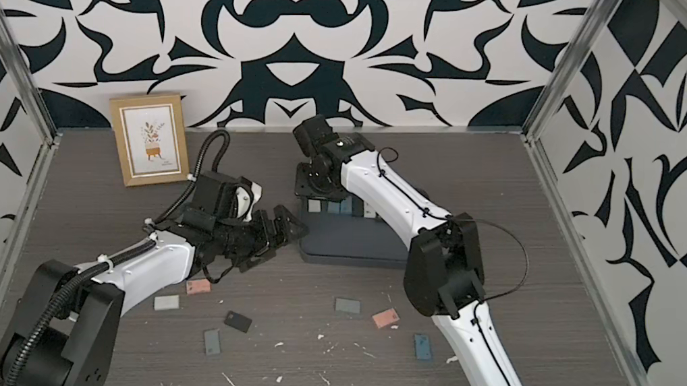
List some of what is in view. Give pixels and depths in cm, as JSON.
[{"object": "grey eraser", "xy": [211, 337], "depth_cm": 90.1}, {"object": "black eraser", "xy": [237, 321], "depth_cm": 93.0}, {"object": "pink eraser", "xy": [389, 316], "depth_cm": 92.8}, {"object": "wooden picture frame", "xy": [152, 140], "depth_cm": 108.1}, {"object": "blue eraser", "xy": [422, 341], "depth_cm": 89.5}]
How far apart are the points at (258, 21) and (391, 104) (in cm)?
39.2
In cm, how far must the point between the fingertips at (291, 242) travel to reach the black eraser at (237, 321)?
18.0
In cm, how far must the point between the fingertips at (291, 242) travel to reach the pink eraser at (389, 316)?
22.7
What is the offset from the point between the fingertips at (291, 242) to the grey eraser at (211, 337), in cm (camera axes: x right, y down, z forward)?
-14.1, 16.9, 0.1
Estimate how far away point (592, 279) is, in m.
1.042
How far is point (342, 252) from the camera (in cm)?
99.4
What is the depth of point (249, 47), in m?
1.094
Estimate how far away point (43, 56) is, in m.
1.106
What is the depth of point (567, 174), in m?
1.156
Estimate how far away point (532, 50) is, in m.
1.104
